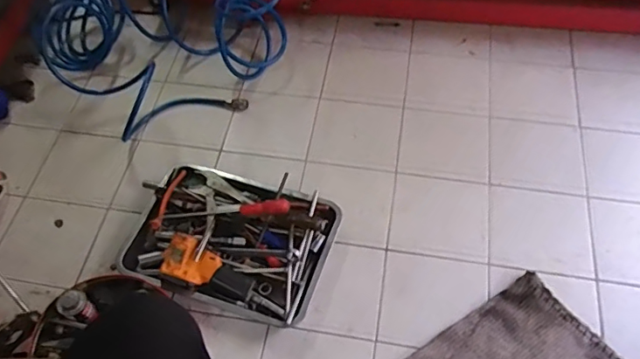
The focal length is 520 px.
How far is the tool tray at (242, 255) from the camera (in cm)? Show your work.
Edges: (145, 185), (328, 253)
True size ~ 38.5 cm
Size in pixels = sqrt((328 - 145)**2 + (253 - 185)**2) = 195 px
Depth = focal length * true size / size in pixels = 520 * 38.5 / 195 = 102.7 cm
